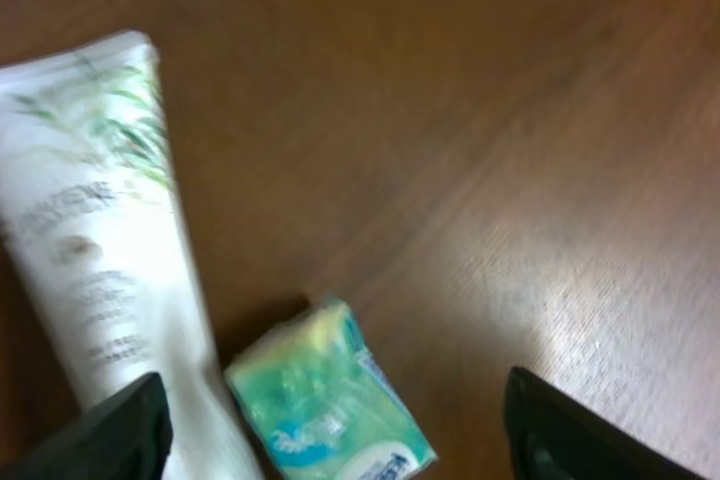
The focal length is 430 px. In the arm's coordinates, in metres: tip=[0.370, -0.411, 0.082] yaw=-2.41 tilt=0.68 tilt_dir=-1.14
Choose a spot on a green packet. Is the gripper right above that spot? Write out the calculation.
Green packet: pixel (327, 412)
Spot straight below the gripper: (301, 370)
Offset right in the image ≈ 0.009 m
Offset up in the image ≈ -0.014 m
Image right, in the arm's axes = (cos(yaw), sin(yaw)) = (cos(-2.41), sin(-2.41)) = (-0.744, -0.668)
Image up, in the arm's axes = (-sin(yaw), cos(yaw)) = (0.668, -0.744)
Move = offset right * image right + offset up * image up = 0.009 * (-0.744, -0.668) + (-0.014) * (0.668, -0.744) = (-0.016, 0.004) m
Target = tip + move = (0.370, -0.411) + (-0.016, 0.004) = (0.354, -0.407) m
Length of the move = sqrt((-0.016)^2 + 0.004^2) = 0.016 m
Lined up (within 0.02 m)? 0.016 < 0.02, so yes
